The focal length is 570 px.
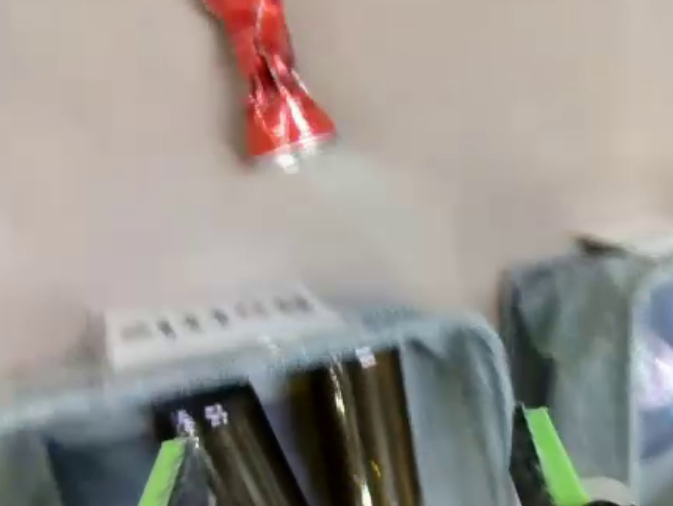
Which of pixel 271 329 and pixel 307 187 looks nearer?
pixel 271 329

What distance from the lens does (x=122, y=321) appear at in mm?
283

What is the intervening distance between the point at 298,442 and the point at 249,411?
0.063 metres

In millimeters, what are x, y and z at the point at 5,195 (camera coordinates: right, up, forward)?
(-182, 34, 275)

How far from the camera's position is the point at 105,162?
0.982 feet

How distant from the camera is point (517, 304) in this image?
392 millimetres

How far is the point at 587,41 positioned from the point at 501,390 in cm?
35.3

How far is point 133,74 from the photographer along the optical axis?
0.310 m

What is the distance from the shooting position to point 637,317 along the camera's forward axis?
0.298 m

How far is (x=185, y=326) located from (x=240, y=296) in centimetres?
4.8

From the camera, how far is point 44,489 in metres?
0.255

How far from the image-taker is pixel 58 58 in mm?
292

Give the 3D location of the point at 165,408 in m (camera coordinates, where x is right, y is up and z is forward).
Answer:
(-0.083, -0.074, 0.260)

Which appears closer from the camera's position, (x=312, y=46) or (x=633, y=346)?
(x=633, y=346)

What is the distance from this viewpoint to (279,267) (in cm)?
33.3

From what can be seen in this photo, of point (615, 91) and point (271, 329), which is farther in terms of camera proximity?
point (615, 91)

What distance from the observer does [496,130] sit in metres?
0.410

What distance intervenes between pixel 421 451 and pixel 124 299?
20.6cm

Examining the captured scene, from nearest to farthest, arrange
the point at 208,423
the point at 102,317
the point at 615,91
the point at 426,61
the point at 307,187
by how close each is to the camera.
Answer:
the point at 208,423
the point at 102,317
the point at 307,187
the point at 426,61
the point at 615,91

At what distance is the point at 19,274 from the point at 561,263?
1.200ft

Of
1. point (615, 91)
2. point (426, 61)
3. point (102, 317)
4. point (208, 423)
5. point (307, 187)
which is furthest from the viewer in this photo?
point (615, 91)

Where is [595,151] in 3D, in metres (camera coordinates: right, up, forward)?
(0.224, 0.091, 0.453)

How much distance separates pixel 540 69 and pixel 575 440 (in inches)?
11.61
